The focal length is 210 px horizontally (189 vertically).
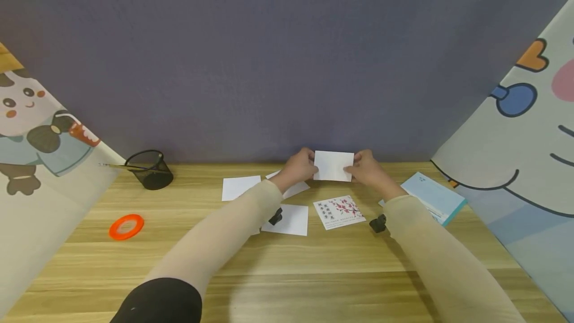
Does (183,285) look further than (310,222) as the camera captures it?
No

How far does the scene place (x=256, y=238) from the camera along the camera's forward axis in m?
0.48

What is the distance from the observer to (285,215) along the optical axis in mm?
536

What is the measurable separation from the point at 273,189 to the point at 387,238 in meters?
0.31

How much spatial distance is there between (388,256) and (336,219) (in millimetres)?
138

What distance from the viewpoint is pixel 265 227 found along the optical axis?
1.654 ft

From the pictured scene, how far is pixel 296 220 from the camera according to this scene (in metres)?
0.52

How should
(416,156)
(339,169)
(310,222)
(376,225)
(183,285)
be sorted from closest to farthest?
(183,285) → (376,225) → (310,222) → (339,169) → (416,156)

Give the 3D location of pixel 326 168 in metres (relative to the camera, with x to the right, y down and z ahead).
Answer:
(0.115, 0.021, 0.582)

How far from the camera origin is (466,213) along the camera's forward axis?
0.55m

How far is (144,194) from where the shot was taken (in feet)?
1.89

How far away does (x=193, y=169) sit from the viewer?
654mm

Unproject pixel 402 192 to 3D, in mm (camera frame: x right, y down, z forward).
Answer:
(242, 70, 429)

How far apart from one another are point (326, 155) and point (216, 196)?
332mm

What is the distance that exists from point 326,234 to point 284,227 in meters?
0.10

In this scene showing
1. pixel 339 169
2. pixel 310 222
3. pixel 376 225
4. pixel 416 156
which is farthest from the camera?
pixel 416 156

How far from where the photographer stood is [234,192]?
587mm

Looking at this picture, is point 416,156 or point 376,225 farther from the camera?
point 416,156

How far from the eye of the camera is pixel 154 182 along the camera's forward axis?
596 mm

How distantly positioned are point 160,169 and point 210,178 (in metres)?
0.14

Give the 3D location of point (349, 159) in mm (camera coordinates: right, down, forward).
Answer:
(178, -8, 581)

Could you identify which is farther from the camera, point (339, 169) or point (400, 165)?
point (400, 165)

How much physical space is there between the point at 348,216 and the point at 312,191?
11.9cm
